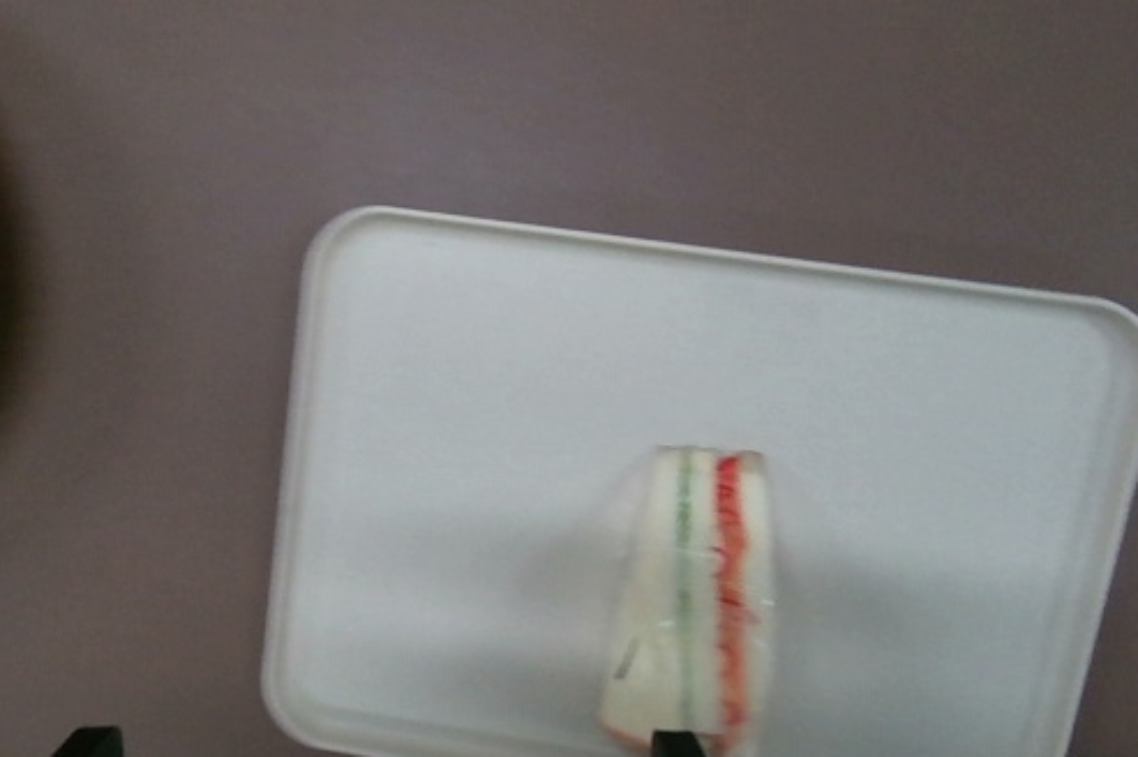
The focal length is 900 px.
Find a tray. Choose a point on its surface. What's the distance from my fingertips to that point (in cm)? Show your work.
Where the fingertips would meet: pixel (394, 742), depth ~ 16.3 cm
Tray: pixel (458, 467), depth ~ 43.0 cm
Ahead = object depth - fingertip depth = 43.0 - 16.3 = 26.7 cm
Right of the fingertips ~ 1.1 cm
Down from the fingertips ~ -4.7 cm
Straight-line distance = sqrt(ahead**2 + right**2 + down**2) = sqrt(26.7**2 + 1.1**2 + (-4.7)**2) = 27.1 cm
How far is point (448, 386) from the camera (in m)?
0.42
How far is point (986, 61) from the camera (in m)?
0.38
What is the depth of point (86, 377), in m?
0.44
